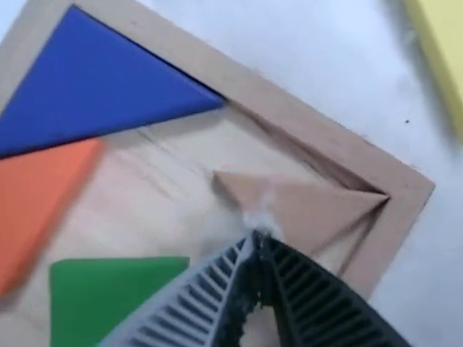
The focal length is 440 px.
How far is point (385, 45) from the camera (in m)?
0.135
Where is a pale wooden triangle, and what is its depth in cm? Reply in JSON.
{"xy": [311, 214], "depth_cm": 13.5}
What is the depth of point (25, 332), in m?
0.133
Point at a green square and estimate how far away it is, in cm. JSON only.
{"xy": [95, 291], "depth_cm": 13.3}
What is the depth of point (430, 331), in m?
0.134
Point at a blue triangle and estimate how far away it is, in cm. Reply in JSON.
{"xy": [93, 84], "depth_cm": 13.3}
